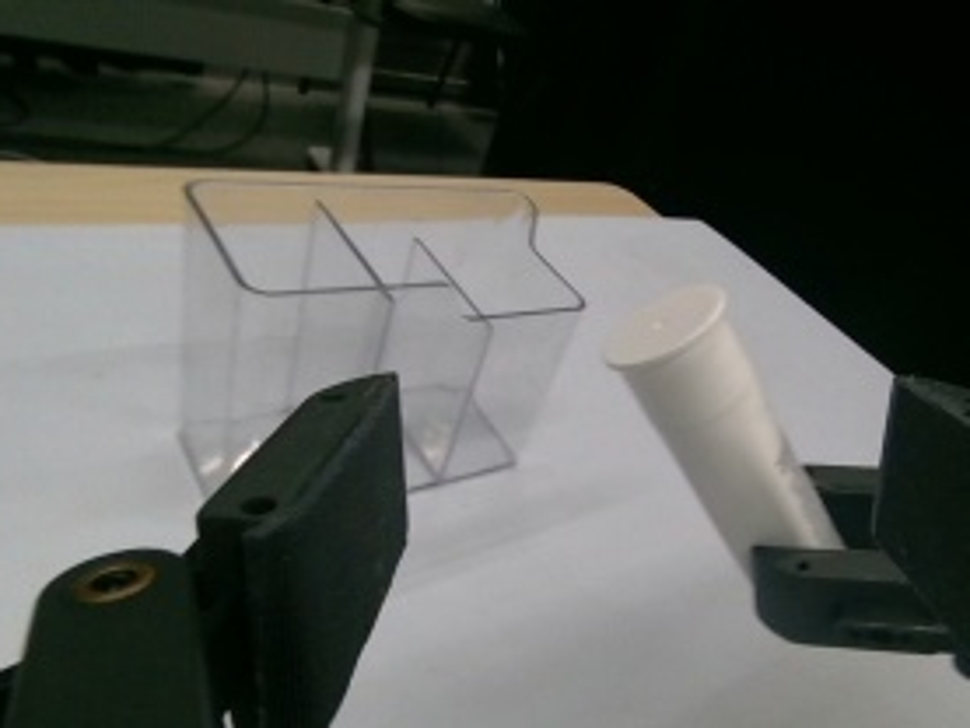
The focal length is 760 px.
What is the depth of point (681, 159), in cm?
129.4
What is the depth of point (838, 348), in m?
0.55
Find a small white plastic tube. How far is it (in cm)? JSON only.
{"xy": [677, 355], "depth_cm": 14.4}
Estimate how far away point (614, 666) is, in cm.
27.7
